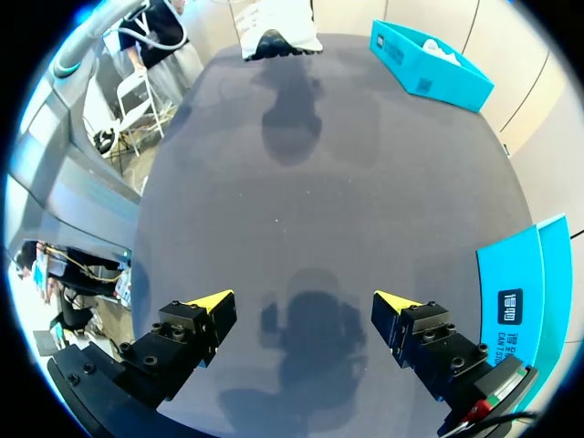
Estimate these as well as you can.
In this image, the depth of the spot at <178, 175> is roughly 31.2 centimetres.
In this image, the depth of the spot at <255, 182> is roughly 29.3 centimetres.
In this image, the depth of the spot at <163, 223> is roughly 28.1 centimetres.
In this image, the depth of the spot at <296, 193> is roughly 28.2 centimetres.
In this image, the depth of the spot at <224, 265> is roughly 25.4 centimetres.
